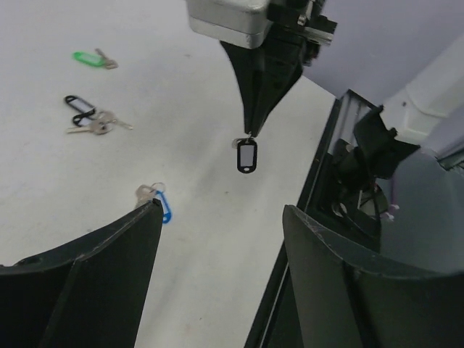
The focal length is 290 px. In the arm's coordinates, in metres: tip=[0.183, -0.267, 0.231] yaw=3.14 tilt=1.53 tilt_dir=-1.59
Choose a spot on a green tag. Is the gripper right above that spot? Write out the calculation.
Green tag: at (90, 59)
Where the gripper would land: (156, 301)
Gap right in the image ≈ -0.171 m
Gap up in the image ≈ 0.355 m
Image right, in the arm's axes = (cos(yaw), sin(yaw)) = (cos(3.14), sin(3.14)) = (-1.000, 0.002)
Image up, in the arm's axes = (-sin(yaw), cos(yaw)) = (-0.002, -1.000)
Move = gap right × image right + gap up × image up = -0.171 × (-1.000, 0.002) + 0.355 × (-0.002, -1.000) = (0.170, -0.355) m
New position = tip + move = (0.183, -0.267) + (0.170, -0.355) = (0.353, -0.622) m
Length of the move = √(0.170² + (-0.355)²) = 0.394 m
Lined up (within 0.02 m)? 0.394 ≥ 0.02, so no
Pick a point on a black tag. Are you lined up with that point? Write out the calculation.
Black tag: at (247, 146)
Where the gripper would land: (156, 301)
Gap right in the image ≈ 0.052 m
Gap up in the image ≈ 0.130 m
Image right, in the arm's axes = (cos(yaw), sin(yaw)) = (cos(3.14), sin(3.14)) = (-1.000, 0.002)
Image up, in the arm's axes = (-sin(yaw), cos(yaw)) = (-0.002, -1.000)
Move = gap right × image right + gap up × image up = 0.052 × (-1.000, 0.002) + 0.130 × (-0.002, -1.000) = (-0.052, -0.130) m
New position = tip + move = (0.183, -0.267) + (-0.052, -0.130) = (0.131, -0.397) m
Length of the move = √((-0.052)² + (-0.130)²) = 0.140 m
Lined up (within 0.02 m)? 0.140 ≥ 0.02, so no
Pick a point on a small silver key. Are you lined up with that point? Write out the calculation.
Small silver key: at (106, 116)
Where the gripper would land: (156, 301)
Gap right in the image ≈ -0.115 m
Gap up in the image ≈ 0.244 m
Image right, in the arm's axes = (cos(yaw), sin(yaw)) = (cos(3.14), sin(3.14)) = (-1.000, 0.002)
Image up, in the arm's axes = (-sin(yaw), cos(yaw)) = (-0.002, -1.000)
Move = gap right × image right + gap up × image up = -0.115 × (-1.000, 0.002) + 0.244 × (-0.002, -1.000) = (0.115, -0.244) m
New position = tip + move = (0.183, -0.267) + (0.115, -0.244) = (0.298, -0.511) m
Length of the move = √(0.115² + (-0.244)²) = 0.270 m
Lined up (within 0.02 m)? 0.270 ≥ 0.02, so no
